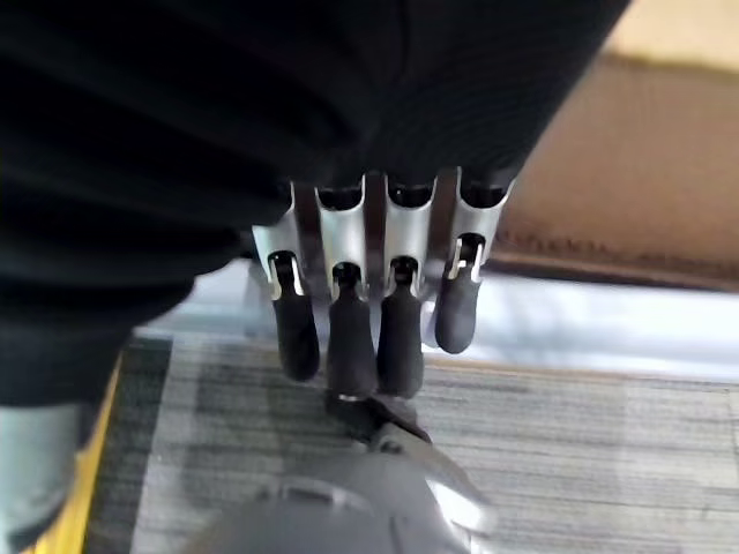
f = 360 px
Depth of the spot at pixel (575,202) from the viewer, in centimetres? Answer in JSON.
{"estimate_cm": 13.1}
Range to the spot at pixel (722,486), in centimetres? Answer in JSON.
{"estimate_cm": 56.7}
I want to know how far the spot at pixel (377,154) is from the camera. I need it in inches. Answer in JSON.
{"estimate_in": 2.6}
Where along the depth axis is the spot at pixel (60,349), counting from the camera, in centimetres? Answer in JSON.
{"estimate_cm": 5.8}
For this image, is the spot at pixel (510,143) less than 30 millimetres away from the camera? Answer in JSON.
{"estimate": false}
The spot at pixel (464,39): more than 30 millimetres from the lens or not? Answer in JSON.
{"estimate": true}
